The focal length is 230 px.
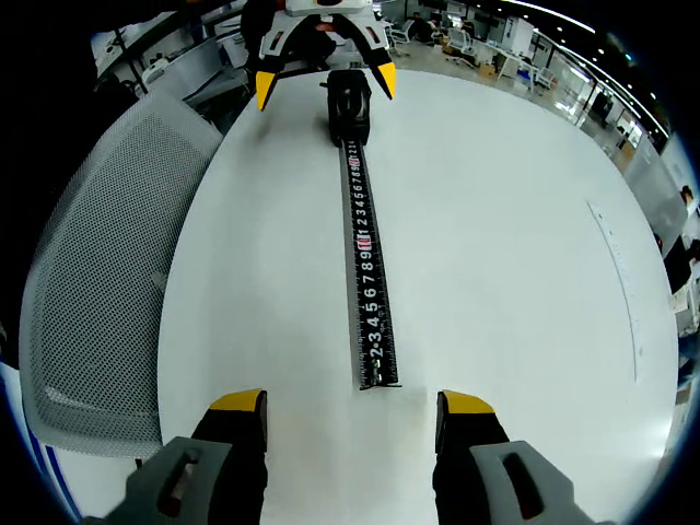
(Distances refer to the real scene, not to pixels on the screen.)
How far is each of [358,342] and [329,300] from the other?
37 mm

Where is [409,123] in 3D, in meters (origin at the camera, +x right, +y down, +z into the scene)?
(0.073, -0.198, 0.239)

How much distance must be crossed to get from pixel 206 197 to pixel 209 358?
0.574 feet

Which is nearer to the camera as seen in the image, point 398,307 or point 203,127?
point 398,307

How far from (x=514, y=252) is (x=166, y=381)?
1.079ft

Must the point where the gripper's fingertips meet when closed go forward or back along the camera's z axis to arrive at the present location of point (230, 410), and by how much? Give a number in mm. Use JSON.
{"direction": "back", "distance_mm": 48}

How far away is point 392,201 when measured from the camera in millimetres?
191

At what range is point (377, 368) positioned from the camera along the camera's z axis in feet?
0.434

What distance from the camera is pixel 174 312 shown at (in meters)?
0.164

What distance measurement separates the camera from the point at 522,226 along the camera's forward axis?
17.7 cm

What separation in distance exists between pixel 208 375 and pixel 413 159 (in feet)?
0.900

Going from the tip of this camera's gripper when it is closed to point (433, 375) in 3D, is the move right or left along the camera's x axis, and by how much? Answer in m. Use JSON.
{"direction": "right", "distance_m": 0.050}

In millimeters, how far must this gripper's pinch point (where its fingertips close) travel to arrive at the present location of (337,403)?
26

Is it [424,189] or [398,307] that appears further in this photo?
[424,189]

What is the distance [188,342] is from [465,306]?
0.222m

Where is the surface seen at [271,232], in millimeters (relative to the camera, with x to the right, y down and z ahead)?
(-69, -40, 186)

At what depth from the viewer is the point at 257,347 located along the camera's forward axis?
0.497 feet

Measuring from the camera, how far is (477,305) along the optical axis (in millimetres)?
153

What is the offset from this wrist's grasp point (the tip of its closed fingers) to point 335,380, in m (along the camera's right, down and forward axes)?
(-0.015, 0.004, 0.016)

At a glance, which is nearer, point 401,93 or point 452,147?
point 452,147

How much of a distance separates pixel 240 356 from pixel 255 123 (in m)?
0.322

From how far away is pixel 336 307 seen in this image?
0.523 ft

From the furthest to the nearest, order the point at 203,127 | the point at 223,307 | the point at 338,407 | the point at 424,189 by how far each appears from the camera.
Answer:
the point at 203,127
the point at 424,189
the point at 223,307
the point at 338,407

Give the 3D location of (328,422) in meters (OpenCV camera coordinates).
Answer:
(-0.016, 0.094, 0.131)

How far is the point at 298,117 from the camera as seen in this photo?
25.8cm

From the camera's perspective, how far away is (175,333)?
0.157 meters

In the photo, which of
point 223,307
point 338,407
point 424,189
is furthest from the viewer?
point 424,189
